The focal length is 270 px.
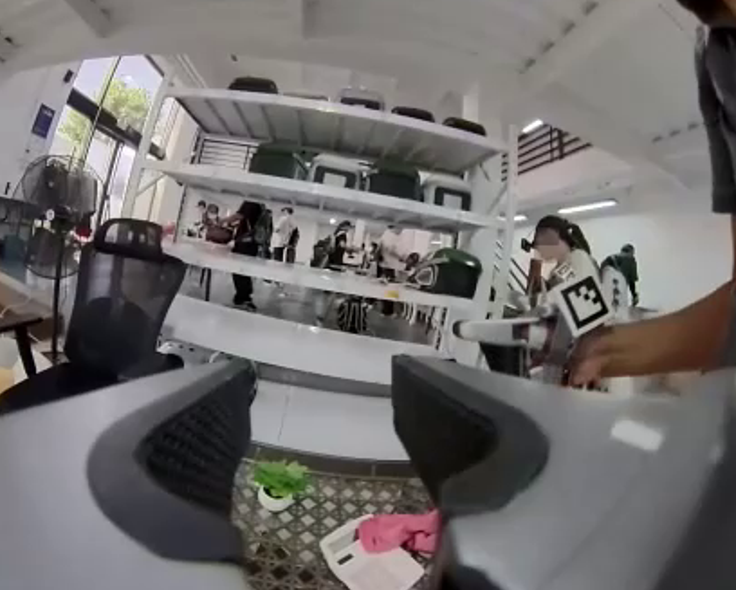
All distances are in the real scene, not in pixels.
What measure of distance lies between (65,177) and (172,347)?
393.3 cm

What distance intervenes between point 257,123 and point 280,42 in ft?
2.751

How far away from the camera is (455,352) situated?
77.20 inches

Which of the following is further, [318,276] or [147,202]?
[147,202]

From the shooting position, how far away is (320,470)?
0.628 m

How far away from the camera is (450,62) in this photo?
1.626 metres

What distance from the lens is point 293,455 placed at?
0.645m

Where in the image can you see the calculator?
(367, 567)

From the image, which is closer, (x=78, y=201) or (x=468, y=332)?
(x=468, y=332)

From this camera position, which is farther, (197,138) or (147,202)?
(147,202)

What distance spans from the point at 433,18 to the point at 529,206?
16.194ft

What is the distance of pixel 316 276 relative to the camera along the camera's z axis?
1.208 meters

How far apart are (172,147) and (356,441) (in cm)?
796.8

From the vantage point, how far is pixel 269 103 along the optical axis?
3.369ft

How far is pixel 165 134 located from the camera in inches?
199.52

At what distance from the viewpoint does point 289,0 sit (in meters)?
1.019

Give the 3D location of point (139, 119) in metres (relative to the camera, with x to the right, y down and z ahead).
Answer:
(-5.114, -3.758, 3.906)

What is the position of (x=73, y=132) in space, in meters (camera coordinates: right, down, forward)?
(-4.916, -2.459, 2.345)
